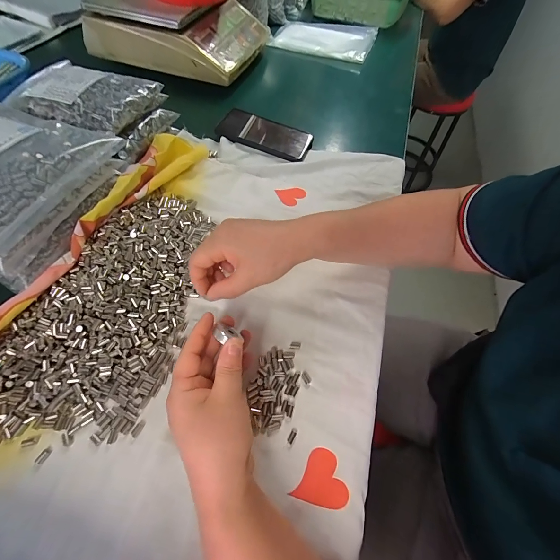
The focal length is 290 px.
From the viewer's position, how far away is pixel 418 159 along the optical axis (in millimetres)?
1739

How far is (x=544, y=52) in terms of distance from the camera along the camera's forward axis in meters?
1.060

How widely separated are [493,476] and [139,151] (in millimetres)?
535

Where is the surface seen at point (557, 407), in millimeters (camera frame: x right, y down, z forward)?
(177, 81, 194)

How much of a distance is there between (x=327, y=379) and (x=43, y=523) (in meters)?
0.257

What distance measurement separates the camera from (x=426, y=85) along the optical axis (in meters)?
1.156

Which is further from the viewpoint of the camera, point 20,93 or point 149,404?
point 20,93

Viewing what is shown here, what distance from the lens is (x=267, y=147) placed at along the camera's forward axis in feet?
1.590

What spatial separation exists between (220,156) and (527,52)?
4.311 feet

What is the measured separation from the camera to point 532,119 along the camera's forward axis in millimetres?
1276

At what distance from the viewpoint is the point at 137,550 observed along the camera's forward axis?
227 mm

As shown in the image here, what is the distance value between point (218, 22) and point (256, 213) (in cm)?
48.9

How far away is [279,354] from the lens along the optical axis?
12.35 inches

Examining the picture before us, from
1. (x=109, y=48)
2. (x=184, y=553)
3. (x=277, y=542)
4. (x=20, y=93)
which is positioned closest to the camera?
(x=277, y=542)

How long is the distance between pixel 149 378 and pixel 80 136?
0.949ft

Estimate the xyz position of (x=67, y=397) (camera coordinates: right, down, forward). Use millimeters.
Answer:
(-198, 109, 273)

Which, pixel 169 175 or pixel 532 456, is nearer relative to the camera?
pixel 532 456

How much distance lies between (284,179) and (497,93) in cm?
130.2

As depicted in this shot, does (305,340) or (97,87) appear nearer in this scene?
(305,340)

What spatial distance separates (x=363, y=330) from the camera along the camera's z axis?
33.6 cm

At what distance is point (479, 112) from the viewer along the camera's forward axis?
1262 millimetres

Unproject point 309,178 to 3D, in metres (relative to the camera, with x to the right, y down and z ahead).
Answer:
(0.047, -0.162, 0.459)

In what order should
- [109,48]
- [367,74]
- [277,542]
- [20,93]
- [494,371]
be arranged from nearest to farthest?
[277,542] < [494,371] < [20,93] < [109,48] < [367,74]
